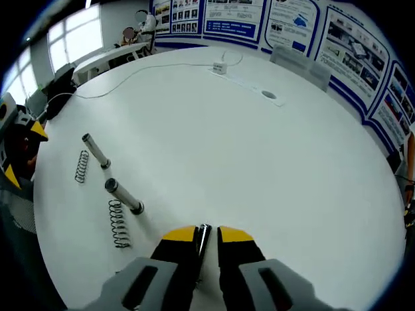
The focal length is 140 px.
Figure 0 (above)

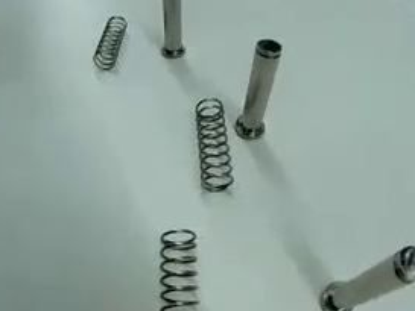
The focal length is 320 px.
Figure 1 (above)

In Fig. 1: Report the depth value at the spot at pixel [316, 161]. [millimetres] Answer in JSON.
{"estimate_mm": 172}

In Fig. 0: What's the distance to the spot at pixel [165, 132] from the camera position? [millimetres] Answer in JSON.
{"estimate_mm": 203}

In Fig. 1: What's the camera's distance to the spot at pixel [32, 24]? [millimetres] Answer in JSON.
{"estimate_mm": 244}

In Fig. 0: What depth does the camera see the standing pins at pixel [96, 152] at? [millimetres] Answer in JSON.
{"estimate_mm": 133}

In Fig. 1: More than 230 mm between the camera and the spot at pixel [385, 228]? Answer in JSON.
{"estimate": false}

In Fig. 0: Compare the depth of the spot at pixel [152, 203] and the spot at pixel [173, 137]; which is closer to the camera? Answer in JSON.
{"estimate": "spot at pixel [152, 203]"}

